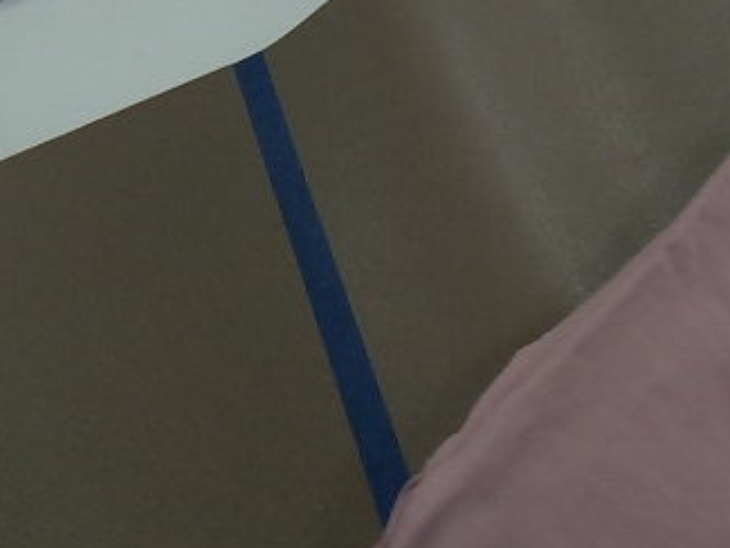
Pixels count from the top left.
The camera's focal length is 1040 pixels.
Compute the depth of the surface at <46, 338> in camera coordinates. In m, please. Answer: Roughly 0.300 metres from the viewpoint.
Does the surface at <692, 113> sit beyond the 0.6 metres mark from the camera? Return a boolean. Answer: False
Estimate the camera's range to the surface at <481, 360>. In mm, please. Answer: Depth: 260 millimetres.
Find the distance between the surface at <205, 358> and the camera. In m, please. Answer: The depth is 0.282 metres.
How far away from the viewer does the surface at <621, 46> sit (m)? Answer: Close to 0.290 metres.
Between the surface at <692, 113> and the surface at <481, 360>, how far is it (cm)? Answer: 8.9 centimetres or so.
